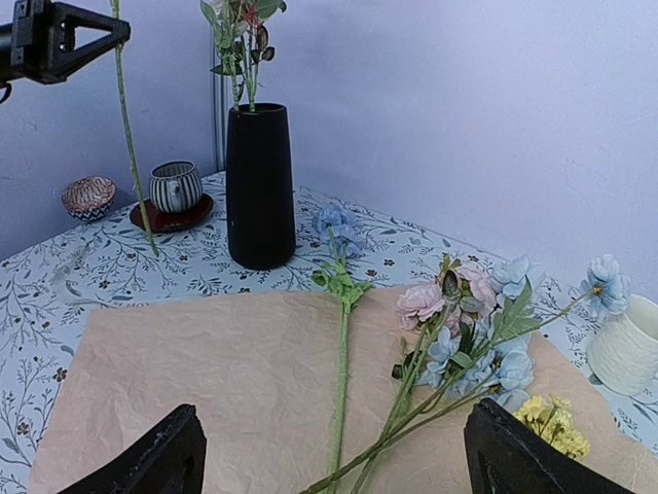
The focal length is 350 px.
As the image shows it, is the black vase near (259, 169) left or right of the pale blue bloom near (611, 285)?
left

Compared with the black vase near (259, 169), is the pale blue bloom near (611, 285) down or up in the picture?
down

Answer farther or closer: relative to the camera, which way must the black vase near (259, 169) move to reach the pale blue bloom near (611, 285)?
closer

